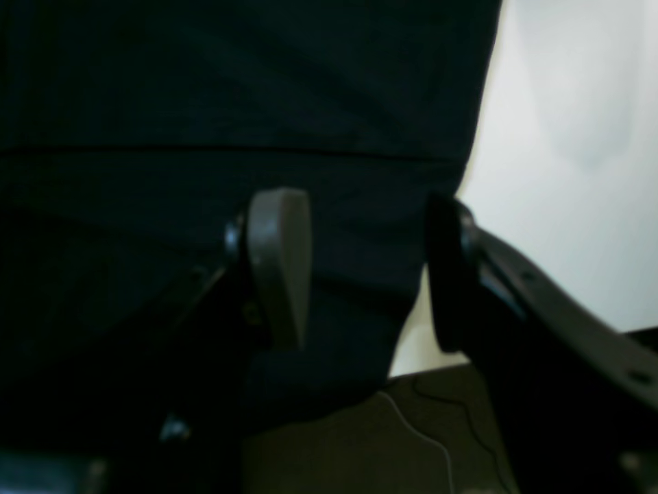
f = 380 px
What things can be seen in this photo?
A large piece of dark cloth, a white surface, a brownish area with thin cords, and the blurry gripper in front.
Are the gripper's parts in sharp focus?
No, they're blurry.
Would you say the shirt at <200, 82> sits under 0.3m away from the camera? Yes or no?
yes
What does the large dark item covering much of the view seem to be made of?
Fabric
